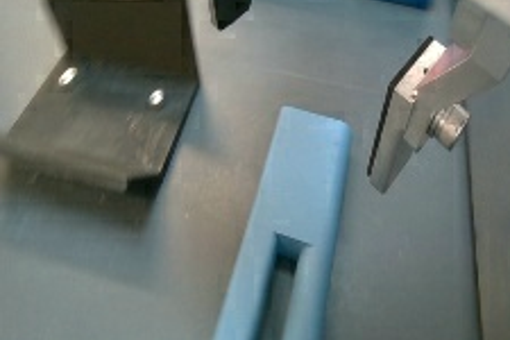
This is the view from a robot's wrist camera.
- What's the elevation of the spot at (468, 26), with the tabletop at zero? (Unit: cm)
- 14.5 centimeters
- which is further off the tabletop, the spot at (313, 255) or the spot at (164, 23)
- the spot at (164, 23)
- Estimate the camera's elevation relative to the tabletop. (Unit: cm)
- 20.1 centimeters
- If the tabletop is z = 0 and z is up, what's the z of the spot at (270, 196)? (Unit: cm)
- 2.0 centimeters
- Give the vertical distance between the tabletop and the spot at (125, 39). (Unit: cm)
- 2.9 centimeters
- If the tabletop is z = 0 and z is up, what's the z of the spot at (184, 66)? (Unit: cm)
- 1.6 centimeters
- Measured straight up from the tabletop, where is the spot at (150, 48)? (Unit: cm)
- 2.5 centimeters
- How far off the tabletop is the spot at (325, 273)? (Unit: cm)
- 1.7 centimeters
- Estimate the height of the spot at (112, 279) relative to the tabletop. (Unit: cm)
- 0.0 centimeters
